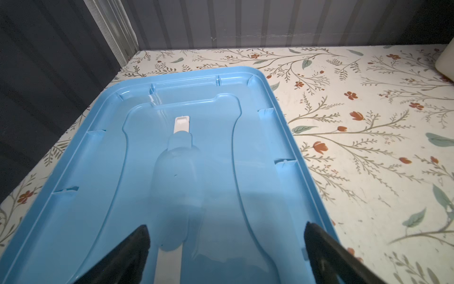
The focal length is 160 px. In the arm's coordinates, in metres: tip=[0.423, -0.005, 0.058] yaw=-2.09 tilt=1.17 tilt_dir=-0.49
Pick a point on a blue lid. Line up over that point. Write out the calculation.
Blue lid: at (216, 185)
Spot straight below the gripper: (229, 246)
Gap right in the image ≈ -0.012 m
Gap up in the image ≈ 0.046 m
Image right, in the arm's axes = (cos(yaw), sin(yaw)) = (cos(-2.09), sin(-2.09)) = (-0.496, -0.868)
Image up, in the arm's axes = (-sin(yaw), cos(yaw)) = (0.868, -0.496)
Move = gap right × image right + gap up × image up = -0.012 × (-0.496, -0.868) + 0.046 × (0.868, -0.496) = (0.046, -0.012) m
Goal = tip + move = (0.423, -0.005) + (0.046, -0.012) = (0.469, -0.017) m
Distance to move = √(0.046² + (-0.012)²) = 0.048 m
Lined up to begin with (within 0.02 m)? 0.048 ≥ 0.02, so no
